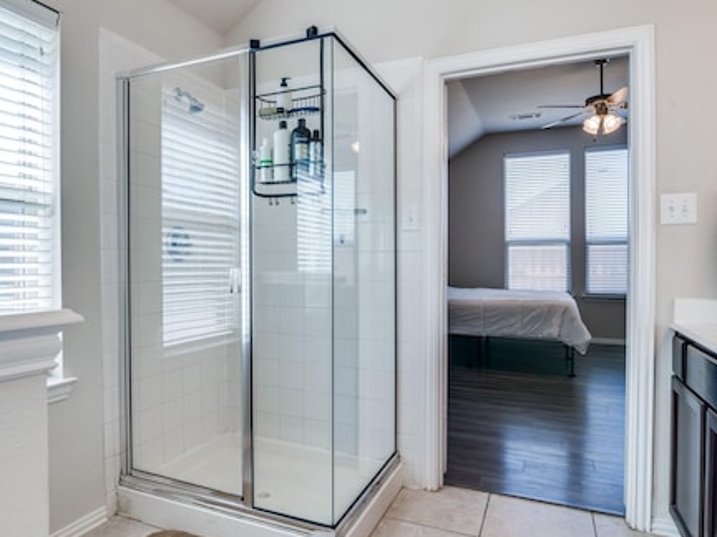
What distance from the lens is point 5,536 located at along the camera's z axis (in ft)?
2.11

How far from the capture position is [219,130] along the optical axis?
262 cm

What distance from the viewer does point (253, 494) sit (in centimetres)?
197

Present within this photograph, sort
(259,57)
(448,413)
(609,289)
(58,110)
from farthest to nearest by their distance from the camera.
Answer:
(609,289)
(448,413)
(259,57)
(58,110)

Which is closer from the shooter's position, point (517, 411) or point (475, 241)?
point (517, 411)

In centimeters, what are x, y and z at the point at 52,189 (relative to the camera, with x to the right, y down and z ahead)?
(-122, -31, 182)

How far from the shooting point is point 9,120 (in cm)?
165

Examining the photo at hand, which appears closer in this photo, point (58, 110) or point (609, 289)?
point (58, 110)

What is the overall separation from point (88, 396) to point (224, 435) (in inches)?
35.6

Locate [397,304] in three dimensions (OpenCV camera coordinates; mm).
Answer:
(189, 181, 2529)

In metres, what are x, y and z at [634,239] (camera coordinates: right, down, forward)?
(1.16, -0.13, 2.17)

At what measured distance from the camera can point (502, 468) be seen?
272 cm

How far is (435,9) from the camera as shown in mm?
2401

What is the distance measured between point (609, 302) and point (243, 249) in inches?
222

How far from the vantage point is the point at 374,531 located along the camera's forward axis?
2082 millimetres

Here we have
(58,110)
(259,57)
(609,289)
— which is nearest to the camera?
(58,110)

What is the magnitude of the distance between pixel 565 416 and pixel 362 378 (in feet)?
6.06

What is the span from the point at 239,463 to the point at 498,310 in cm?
322

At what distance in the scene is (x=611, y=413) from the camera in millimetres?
3674

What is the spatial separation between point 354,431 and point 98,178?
1.64 meters

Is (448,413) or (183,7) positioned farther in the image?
(448,413)

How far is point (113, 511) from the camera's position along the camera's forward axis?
6.88 ft

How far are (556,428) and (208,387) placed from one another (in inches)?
89.1
